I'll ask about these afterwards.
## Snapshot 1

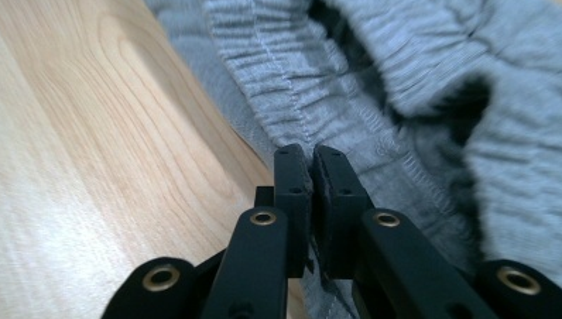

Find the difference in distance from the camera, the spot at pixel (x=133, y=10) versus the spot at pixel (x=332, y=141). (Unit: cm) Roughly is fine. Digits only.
3

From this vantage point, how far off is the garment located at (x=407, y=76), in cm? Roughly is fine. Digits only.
14

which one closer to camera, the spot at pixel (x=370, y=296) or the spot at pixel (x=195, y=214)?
spot at pixel (x=370, y=296)

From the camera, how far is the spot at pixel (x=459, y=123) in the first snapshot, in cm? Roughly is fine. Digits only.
14

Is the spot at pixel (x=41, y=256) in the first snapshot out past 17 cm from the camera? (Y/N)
N

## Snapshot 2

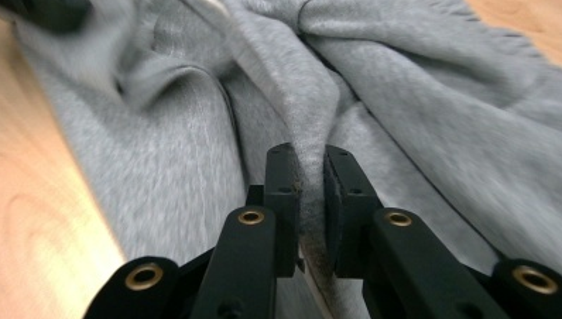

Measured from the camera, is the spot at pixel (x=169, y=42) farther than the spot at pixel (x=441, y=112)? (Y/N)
Y

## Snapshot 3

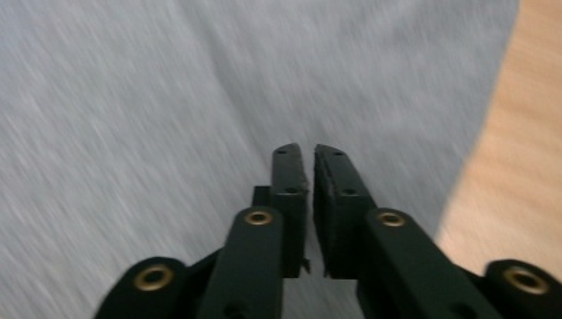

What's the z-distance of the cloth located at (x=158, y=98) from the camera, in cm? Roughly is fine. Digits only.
13

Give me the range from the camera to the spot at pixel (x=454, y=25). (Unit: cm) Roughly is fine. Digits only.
16

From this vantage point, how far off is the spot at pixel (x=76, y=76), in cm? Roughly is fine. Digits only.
14

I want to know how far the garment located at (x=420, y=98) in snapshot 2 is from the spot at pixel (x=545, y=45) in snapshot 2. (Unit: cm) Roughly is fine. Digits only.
12

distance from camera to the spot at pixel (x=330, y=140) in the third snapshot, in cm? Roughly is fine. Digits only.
12

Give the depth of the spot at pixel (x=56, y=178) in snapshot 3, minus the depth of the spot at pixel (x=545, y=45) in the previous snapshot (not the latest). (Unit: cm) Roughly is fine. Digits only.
-6

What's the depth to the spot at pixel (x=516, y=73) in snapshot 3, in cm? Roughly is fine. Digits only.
15

